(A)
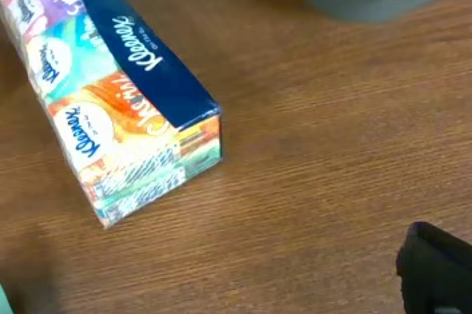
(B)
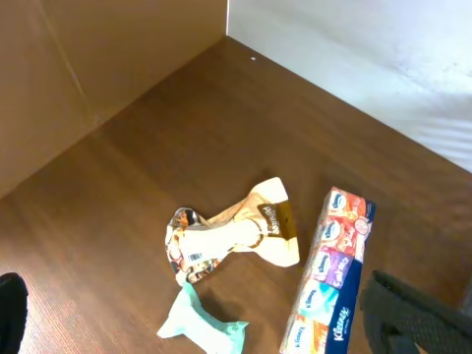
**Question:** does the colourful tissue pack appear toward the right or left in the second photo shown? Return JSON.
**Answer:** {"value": "right"}

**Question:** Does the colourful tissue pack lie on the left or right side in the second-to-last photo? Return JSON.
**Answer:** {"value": "left"}

